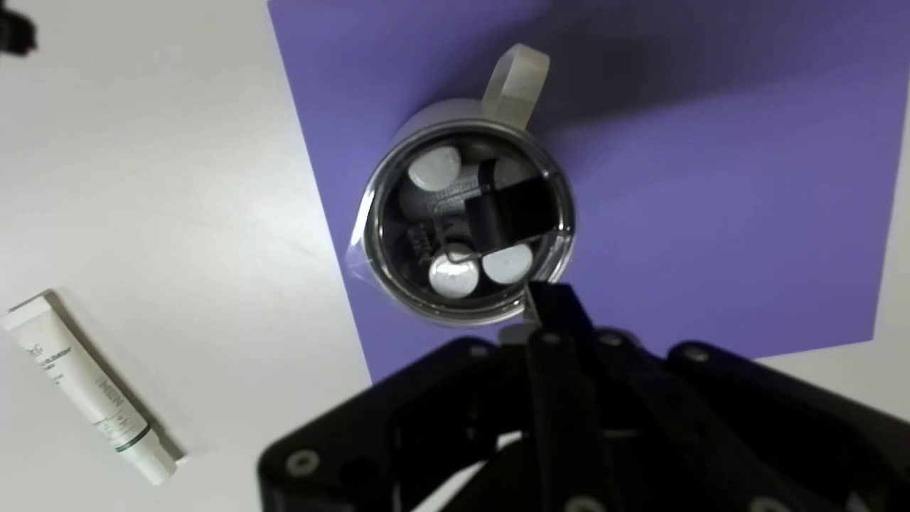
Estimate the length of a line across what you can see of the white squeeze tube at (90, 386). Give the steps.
Actual size ≈ 14.4 cm
Edge pixels: (18, 307), (172, 474)
Apparent size = √((172 - 18)² + (474 - 307)²) = 227 px
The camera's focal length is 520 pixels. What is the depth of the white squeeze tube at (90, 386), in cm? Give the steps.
Distance from the camera = focal length · actual size / apparent size = 520 · 14.4 / 227 = 33.0 cm
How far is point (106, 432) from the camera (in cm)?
33.6
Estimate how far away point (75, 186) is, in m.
0.29
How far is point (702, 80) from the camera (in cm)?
27.8
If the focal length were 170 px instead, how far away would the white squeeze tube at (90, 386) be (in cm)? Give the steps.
Distance from the camera = focal length · actual size / apparent size = 170 · 14.4 / 227 = 10.8 cm
